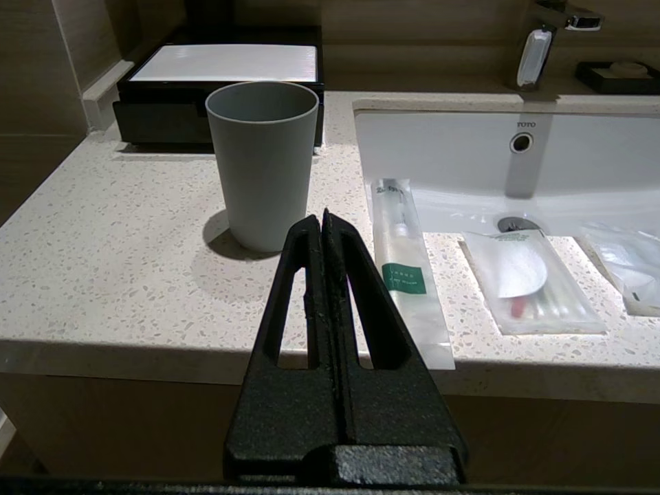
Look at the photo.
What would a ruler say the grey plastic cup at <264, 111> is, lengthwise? 127 mm
